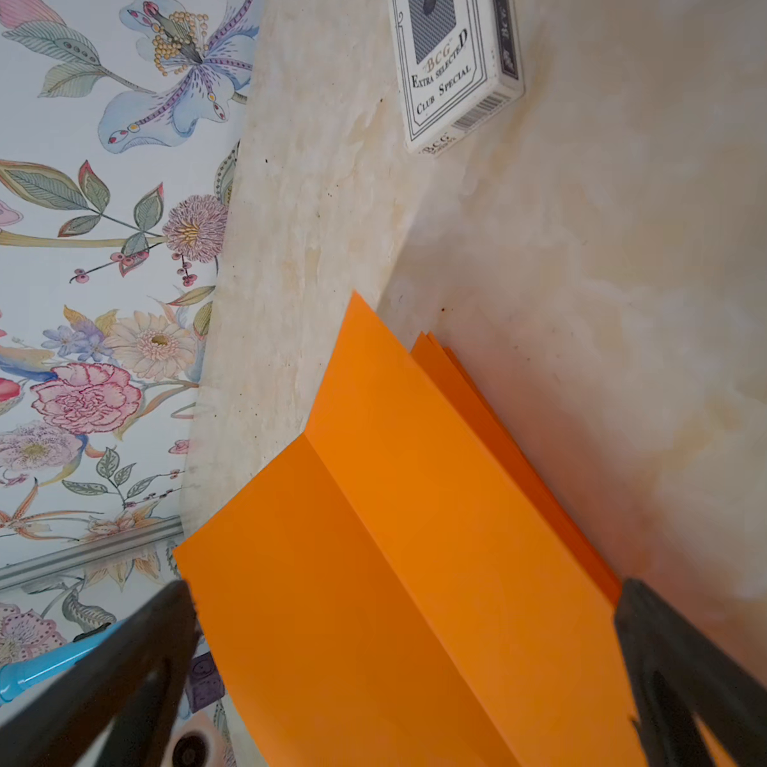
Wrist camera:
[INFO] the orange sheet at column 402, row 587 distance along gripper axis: 84 millimetres
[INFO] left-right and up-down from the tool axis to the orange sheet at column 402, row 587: left: 2 millimetres and down: 99 millimetres
